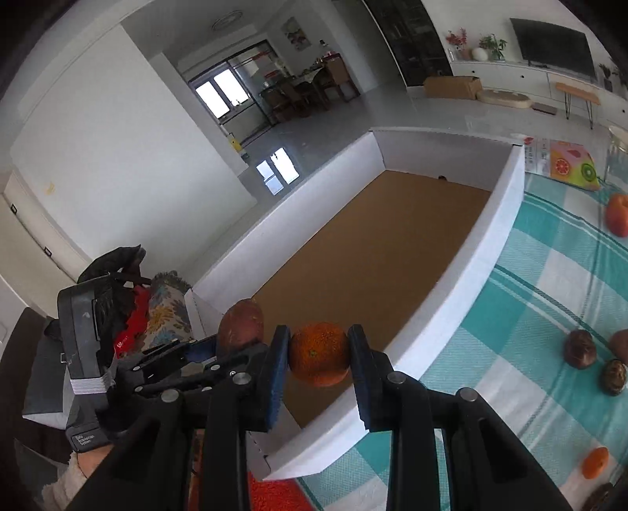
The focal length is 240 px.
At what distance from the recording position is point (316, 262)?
0.39m

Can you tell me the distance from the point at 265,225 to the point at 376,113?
9.177 feet

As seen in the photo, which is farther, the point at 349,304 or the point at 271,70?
the point at 271,70

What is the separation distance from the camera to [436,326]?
0.17 metres

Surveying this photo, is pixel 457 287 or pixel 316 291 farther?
pixel 316 291

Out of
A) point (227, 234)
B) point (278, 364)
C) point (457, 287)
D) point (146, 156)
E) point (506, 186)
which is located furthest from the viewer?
point (227, 234)

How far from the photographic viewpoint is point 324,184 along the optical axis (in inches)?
15.81

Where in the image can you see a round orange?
(320, 354)

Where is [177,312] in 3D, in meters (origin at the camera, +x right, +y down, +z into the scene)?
(-0.537, 0.161, 0.810)

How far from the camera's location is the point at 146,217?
1457 millimetres

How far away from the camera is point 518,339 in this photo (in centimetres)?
18.4

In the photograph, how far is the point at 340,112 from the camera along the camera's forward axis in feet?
9.77

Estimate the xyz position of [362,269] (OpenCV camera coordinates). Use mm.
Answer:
(63, -2, 342)

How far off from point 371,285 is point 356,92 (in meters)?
4.36

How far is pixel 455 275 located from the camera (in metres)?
0.17

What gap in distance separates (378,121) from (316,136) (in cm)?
80.9

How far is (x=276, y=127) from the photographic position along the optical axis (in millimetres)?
4179

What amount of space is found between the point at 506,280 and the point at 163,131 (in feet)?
6.49
